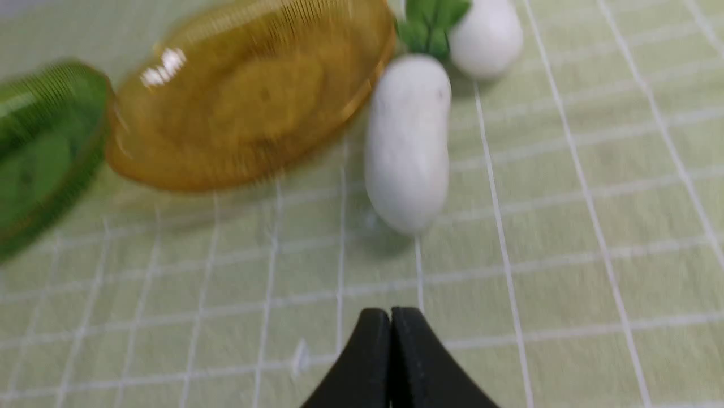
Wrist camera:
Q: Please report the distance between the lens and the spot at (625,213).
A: 0.269 meters
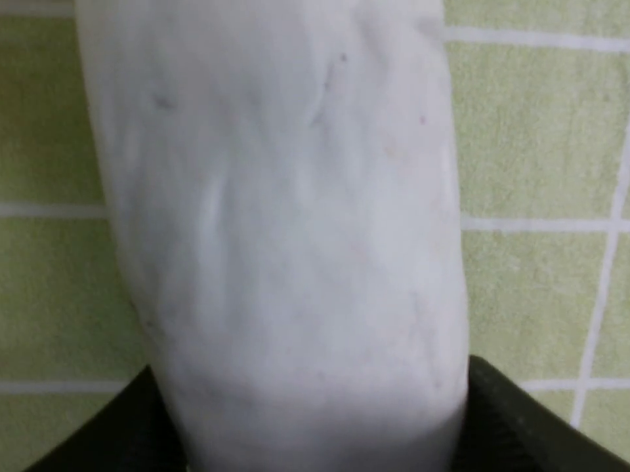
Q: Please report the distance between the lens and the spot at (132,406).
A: 0.093 meters
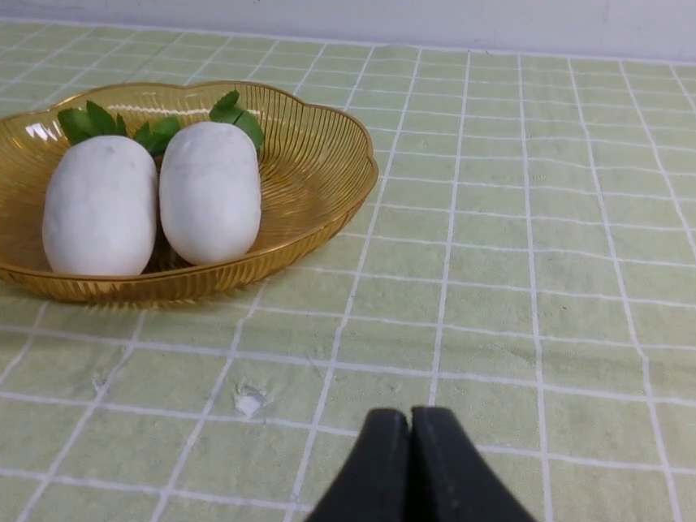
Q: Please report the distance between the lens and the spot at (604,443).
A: 0.302 meters
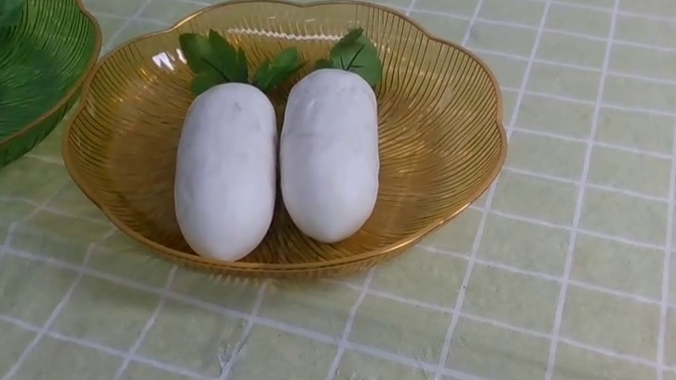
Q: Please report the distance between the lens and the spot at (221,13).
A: 0.567 meters
